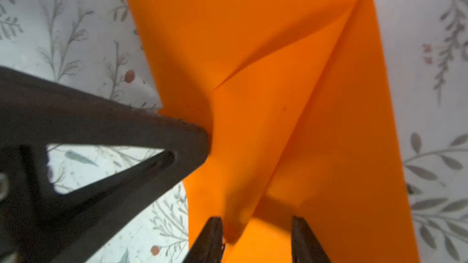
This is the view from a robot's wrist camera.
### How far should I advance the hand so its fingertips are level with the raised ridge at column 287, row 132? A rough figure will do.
16mm.

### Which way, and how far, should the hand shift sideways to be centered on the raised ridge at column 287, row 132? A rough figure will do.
14mm to the right.

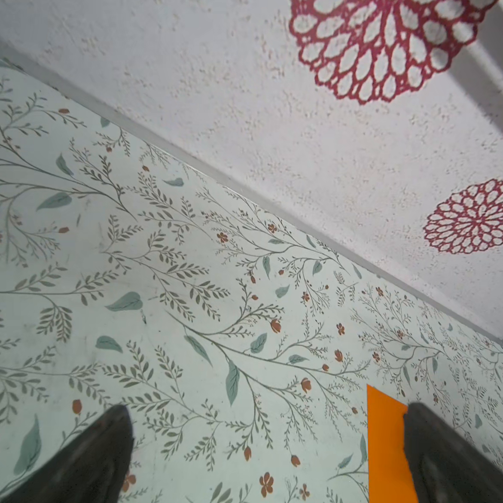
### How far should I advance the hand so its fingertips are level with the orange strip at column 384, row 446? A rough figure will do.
165mm.

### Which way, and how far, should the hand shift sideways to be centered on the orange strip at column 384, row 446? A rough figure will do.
150mm to the right.

